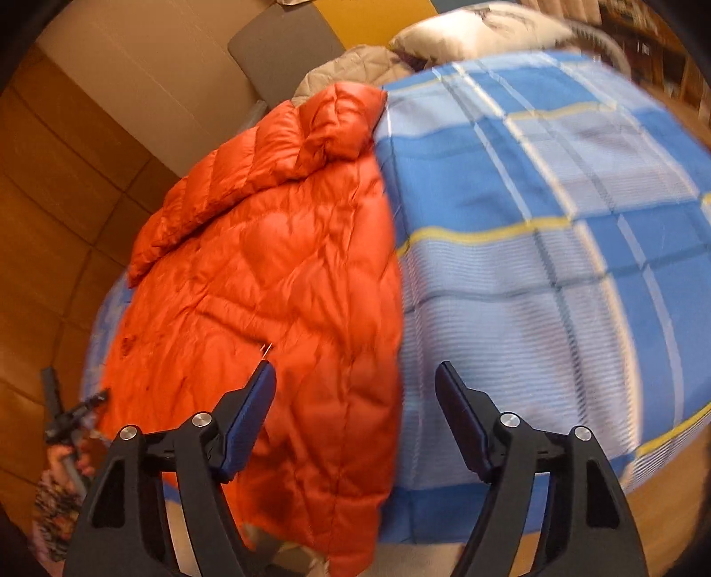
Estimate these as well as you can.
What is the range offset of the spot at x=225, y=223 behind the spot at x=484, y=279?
132 millimetres
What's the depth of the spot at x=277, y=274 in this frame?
209 millimetres
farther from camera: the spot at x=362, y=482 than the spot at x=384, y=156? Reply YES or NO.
NO
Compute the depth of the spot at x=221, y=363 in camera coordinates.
178 millimetres
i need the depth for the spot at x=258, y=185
279 millimetres
